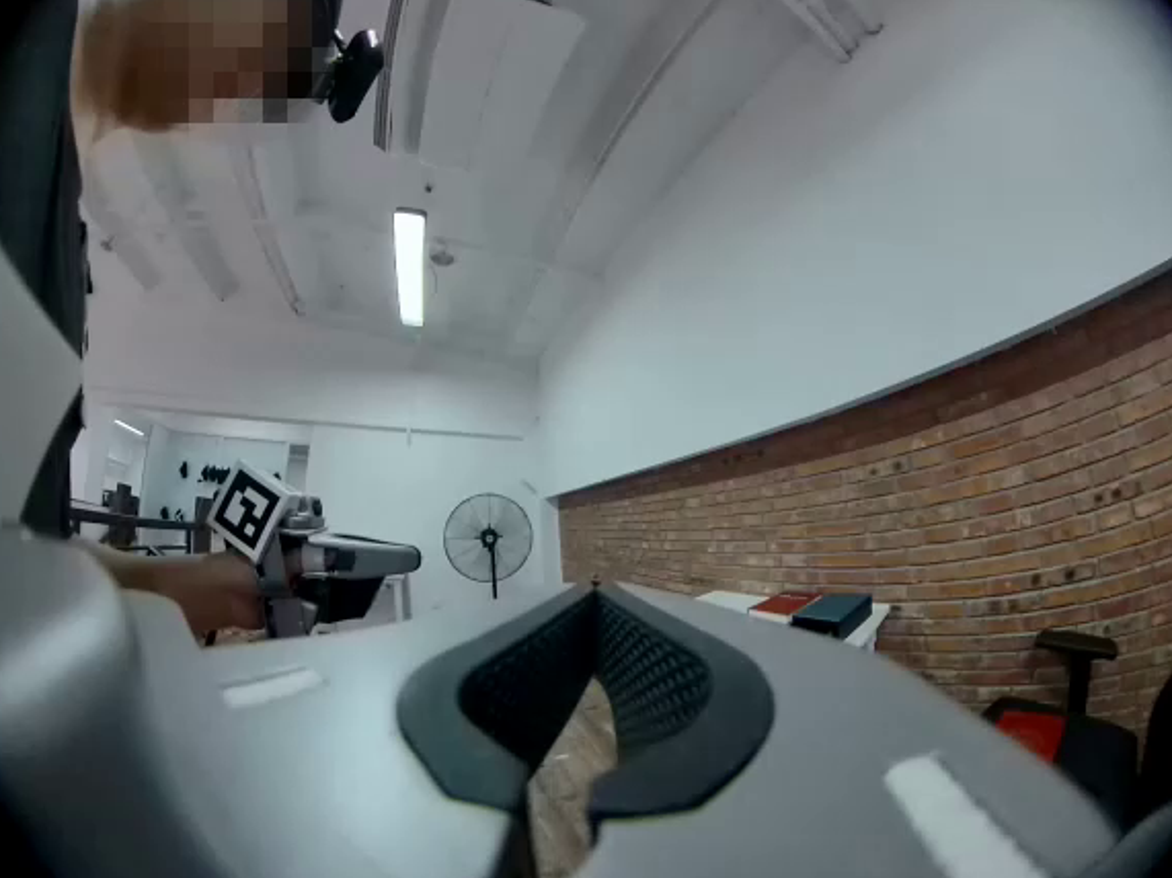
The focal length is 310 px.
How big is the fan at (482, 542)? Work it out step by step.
True span: about 89.1 cm
Edges: (459, 572), (515, 504)
Span in pixels = sqrt((515 - 459)^2 + (572 - 504)^2) = 88 px
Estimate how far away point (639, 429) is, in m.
1.875
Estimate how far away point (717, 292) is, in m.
1.360
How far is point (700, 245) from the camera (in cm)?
145.1
